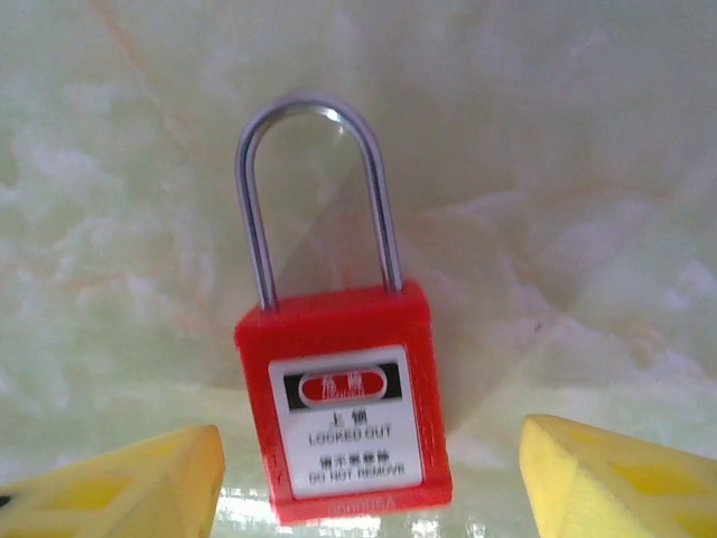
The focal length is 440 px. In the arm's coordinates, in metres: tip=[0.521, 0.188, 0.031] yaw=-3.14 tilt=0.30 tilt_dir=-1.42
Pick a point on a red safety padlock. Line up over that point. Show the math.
Red safety padlock: pixel (345, 420)
Spot straight below the gripper: (369, 440)
Gap right in the picture ≈ -0.005 m
Gap up in the picture ≈ 0.007 m
Picture right, in the arm's axes = (cos(yaw), sin(yaw)) = (cos(-3.14), sin(-3.14)) = (-1.000, -0.002)
Picture up, in the arm's axes = (-sin(yaw), cos(yaw)) = (0.002, -1.000)
Move = gap right × picture right + gap up × picture up = -0.005 × (-1.000, -0.002) + 0.007 × (0.002, -1.000) = (0.005, -0.007) m
Goal = tip + move = (0.521, 0.188) + (0.005, -0.007) = (0.526, 0.181) m
Distance to move = √(0.005² + (-0.007)²) = 0.009 m
Lined up to begin with (within 0.02 m)? 0.009 < 0.02, so yes
